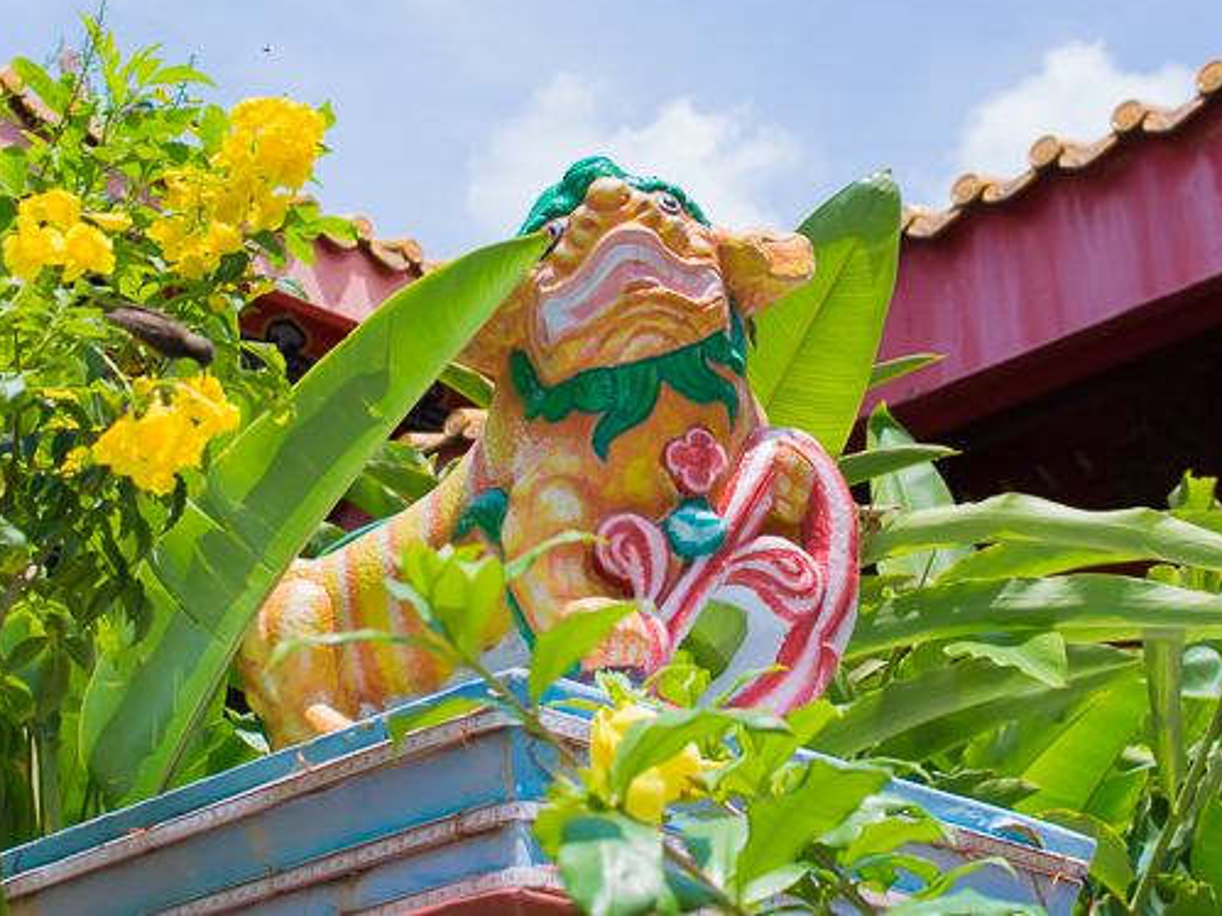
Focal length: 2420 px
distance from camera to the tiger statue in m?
3.28

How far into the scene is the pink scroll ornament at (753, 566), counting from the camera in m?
3.25

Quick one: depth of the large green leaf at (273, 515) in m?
3.30

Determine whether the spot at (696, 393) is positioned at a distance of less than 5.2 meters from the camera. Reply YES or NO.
YES

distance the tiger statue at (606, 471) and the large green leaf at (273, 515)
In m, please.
0.46

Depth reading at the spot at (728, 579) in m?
3.24

